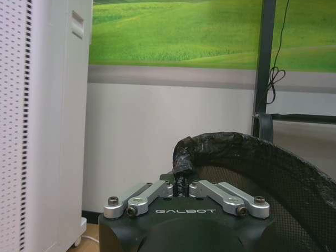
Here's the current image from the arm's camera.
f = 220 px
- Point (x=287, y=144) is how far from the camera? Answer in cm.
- Somewhere near 93.6 cm.
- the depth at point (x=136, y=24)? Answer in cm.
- About 99.7 cm from the camera.
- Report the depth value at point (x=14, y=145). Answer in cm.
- It's about 56.6 cm away.
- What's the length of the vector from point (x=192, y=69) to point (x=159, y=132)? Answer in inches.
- approx 12.5 in
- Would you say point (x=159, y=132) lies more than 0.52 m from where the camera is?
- Yep.
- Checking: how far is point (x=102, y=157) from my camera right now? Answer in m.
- I'd say 1.050 m.
